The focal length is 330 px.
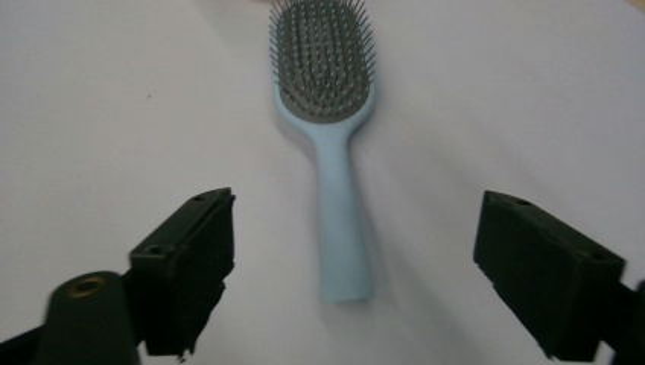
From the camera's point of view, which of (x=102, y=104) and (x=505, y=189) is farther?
(x=102, y=104)

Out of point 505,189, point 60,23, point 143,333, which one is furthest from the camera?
point 60,23

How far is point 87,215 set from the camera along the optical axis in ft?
0.725

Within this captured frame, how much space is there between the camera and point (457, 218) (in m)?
0.208

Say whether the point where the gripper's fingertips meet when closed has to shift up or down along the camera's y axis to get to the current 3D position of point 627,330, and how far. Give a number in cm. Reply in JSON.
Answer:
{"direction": "down", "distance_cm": 1.9}

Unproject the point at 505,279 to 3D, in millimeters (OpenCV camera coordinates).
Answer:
(48, 25, 86)

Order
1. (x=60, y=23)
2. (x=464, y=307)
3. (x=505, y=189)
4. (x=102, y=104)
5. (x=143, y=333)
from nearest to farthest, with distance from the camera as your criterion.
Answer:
(x=143, y=333) < (x=464, y=307) < (x=505, y=189) < (x=102, y=104) < (x=60, y=23)

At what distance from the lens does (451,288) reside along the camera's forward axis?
0.195 metres

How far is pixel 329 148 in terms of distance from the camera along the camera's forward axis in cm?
21.5

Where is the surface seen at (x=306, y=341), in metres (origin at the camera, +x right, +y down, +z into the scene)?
(-0.008, 0.091, 0.190)

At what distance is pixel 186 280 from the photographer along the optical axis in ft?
0.225

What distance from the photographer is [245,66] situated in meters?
0.252

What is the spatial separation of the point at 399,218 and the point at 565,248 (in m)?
0.141

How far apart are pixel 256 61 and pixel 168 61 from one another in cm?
7.0

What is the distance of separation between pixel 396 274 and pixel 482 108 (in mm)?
132

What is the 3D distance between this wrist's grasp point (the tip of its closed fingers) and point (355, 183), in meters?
0.108

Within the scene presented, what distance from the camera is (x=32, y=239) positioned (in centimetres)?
21.7

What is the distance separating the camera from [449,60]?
0.247m

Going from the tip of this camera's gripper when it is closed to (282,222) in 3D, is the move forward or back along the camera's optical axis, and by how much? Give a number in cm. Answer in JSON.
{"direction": "forward", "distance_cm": 10.1}

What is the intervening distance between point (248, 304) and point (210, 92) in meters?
0.154

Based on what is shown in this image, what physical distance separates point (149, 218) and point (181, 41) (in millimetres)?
143

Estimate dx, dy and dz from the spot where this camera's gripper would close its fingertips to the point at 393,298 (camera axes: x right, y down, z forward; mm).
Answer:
(34, 60, 82)

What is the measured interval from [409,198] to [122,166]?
0.199 m

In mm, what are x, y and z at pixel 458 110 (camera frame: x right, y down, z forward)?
(97, -52, 233)

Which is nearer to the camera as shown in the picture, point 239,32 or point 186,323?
point 186,323

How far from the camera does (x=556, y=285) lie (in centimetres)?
7.1

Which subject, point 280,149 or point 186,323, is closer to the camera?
point 186,323
